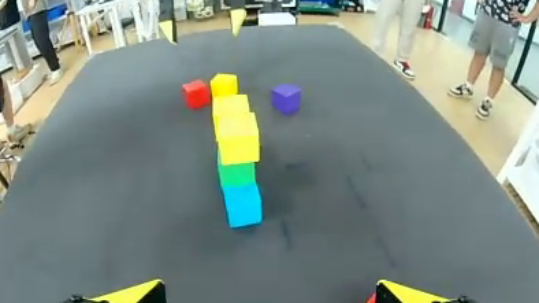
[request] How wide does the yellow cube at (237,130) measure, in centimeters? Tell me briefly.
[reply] About 3.1cm, judging by the image.
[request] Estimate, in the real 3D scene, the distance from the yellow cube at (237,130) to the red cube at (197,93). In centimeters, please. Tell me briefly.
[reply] Approximately 21.4cm.
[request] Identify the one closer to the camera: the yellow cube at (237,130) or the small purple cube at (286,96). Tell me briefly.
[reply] The yellow cube, I think.
